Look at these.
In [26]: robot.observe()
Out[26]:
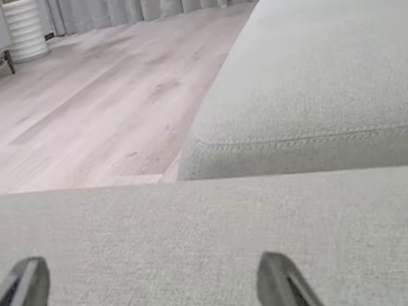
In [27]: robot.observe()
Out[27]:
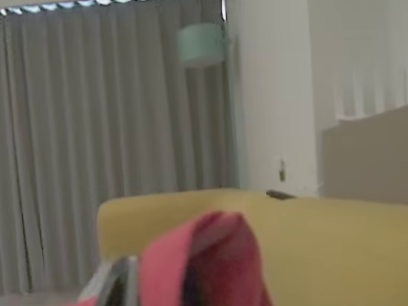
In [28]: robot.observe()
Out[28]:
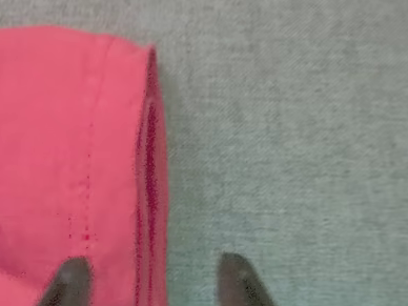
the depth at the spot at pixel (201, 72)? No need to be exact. Maybe 7 inches.
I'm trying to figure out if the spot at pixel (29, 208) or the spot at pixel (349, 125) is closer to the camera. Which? It's the spot at pixel (29, 208).
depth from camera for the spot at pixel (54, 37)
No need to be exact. Looks like 6 inches.
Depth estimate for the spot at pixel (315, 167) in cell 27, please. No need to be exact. The camera is 75 inches from the spot at pixel (315, 167) in cell 27.
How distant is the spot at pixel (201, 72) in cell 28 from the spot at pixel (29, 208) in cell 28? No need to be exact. Estimated: 3 inches.
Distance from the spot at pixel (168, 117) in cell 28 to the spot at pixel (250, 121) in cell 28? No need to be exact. 1 inch or so.
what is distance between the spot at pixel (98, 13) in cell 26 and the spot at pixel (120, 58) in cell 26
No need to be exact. Close to 51 inches.
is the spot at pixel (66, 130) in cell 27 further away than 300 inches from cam no
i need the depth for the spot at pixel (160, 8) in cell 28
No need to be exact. It's roughly 7 inches from the lens.
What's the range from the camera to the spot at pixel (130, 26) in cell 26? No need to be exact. Its depth is about 150 inches.
